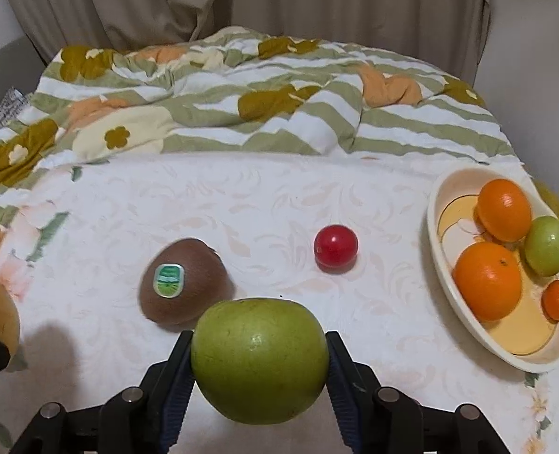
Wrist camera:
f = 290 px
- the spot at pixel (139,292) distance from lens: 17 centimetres.
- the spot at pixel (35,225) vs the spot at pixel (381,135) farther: The spot at pixel (381,135).
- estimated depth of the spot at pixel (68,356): 16 centimetres.
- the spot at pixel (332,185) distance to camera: 26 centimetres.
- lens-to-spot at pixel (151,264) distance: 17 centimetres.
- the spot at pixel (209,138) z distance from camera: 60 centimetres.
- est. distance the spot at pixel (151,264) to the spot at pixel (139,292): 2 centimetres.
